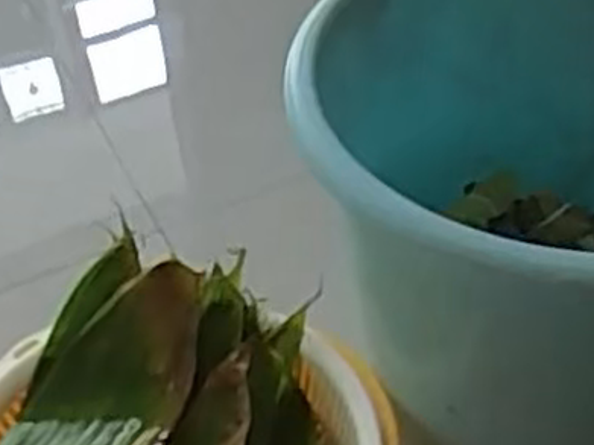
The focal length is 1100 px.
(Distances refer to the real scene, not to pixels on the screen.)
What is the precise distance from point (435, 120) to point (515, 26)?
0.297ft

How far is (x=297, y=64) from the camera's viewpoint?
64.7cm

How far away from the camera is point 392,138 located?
779mm

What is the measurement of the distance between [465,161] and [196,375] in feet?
0.821

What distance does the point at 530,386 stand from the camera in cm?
62.8

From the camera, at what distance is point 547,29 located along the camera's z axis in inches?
28.74

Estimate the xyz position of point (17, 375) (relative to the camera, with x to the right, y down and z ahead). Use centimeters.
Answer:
(-19.1, 10.5, 77.7)

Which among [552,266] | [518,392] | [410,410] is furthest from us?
[410,410]

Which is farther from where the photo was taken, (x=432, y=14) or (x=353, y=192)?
(x=432, y=14)

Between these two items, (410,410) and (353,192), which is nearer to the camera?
(353,192)

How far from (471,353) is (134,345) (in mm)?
264

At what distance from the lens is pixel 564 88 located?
2.499 feet

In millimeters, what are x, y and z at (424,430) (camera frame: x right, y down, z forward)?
(84, 136, 719)

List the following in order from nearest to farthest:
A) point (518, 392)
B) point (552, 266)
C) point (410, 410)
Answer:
point (552, 266) < point (518, 392) < point (410, 410)

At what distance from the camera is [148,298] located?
2.548ft

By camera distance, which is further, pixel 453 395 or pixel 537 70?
pixel 537 70

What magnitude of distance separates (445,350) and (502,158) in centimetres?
23.2

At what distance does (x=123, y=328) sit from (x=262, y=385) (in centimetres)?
11.0

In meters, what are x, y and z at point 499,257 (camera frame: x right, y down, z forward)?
(0.097, 0.017, 0.522)

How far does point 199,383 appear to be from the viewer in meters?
0.764

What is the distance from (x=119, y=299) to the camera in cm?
77.6

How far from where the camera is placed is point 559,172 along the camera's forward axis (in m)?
0.823

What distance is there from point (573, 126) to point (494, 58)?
0.287ft
